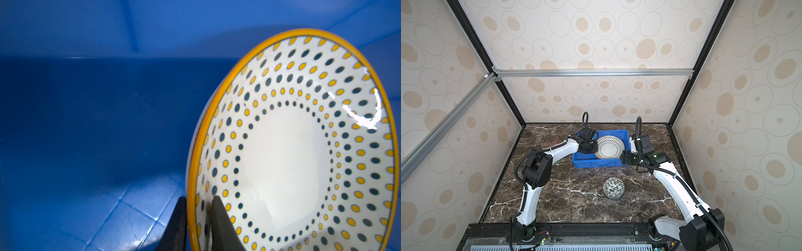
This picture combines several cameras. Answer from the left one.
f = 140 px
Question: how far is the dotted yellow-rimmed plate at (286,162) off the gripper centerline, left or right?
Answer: Right 8.5 centimeters

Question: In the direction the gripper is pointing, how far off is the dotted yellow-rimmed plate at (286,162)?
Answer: Roughly 4.2 centimeters

